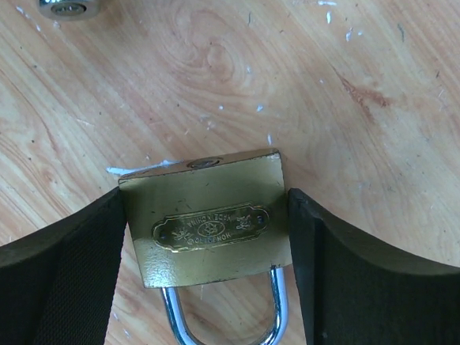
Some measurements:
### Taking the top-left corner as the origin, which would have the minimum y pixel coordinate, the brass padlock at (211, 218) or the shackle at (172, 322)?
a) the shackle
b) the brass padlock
b

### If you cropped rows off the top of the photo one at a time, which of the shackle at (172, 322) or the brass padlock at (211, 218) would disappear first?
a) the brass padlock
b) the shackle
a

